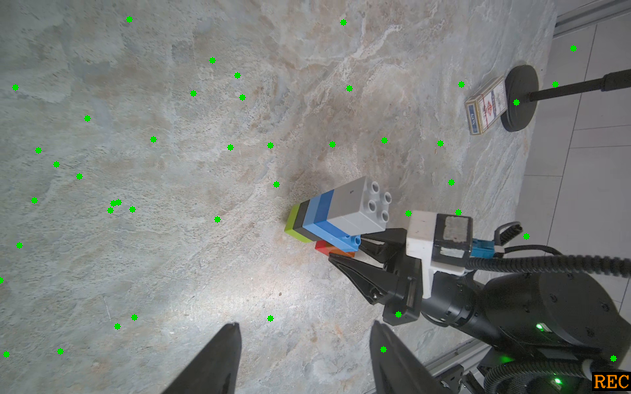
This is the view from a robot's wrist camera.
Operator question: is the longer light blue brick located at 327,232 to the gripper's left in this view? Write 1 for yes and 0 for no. 0
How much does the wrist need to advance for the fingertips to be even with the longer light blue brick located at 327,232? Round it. 12cm
